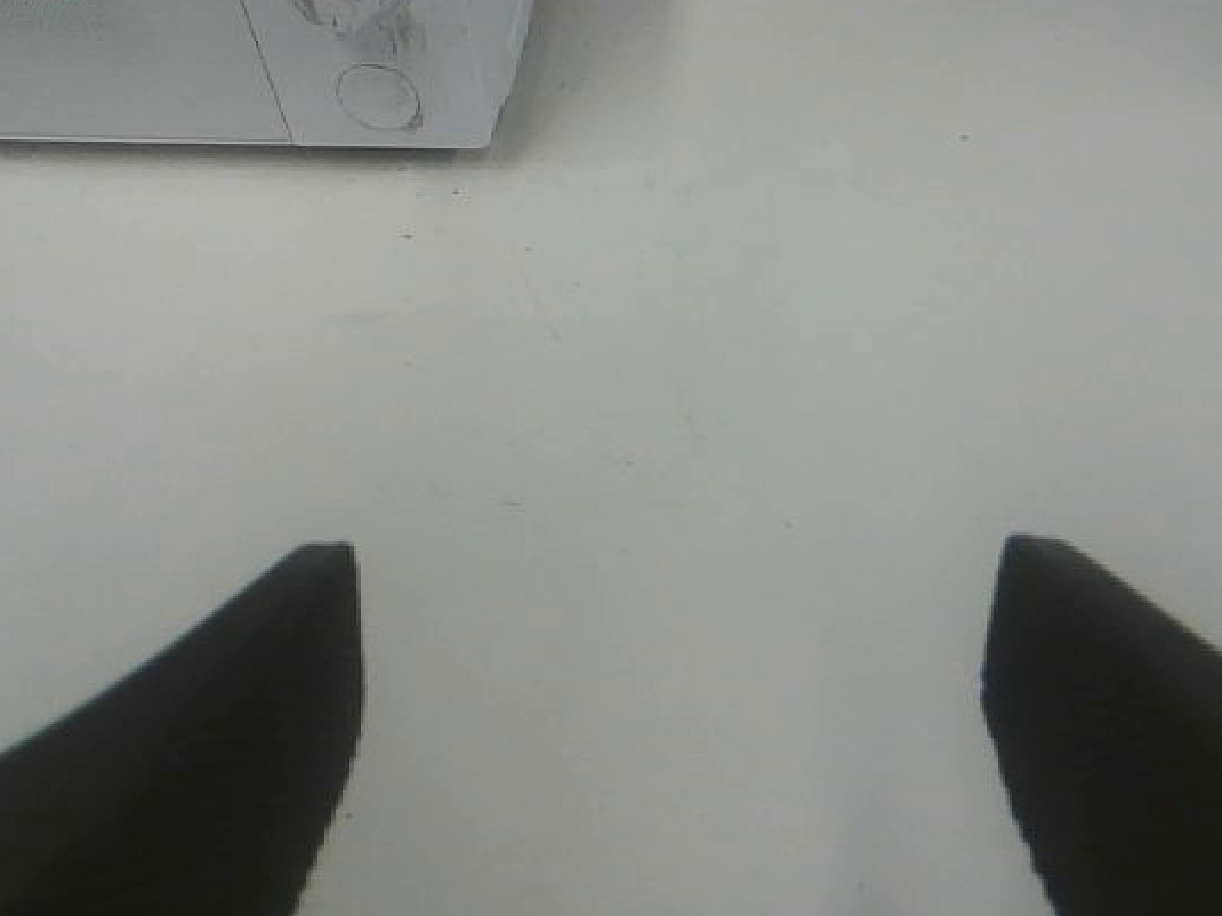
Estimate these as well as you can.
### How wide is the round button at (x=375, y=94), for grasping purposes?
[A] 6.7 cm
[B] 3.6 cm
[B]

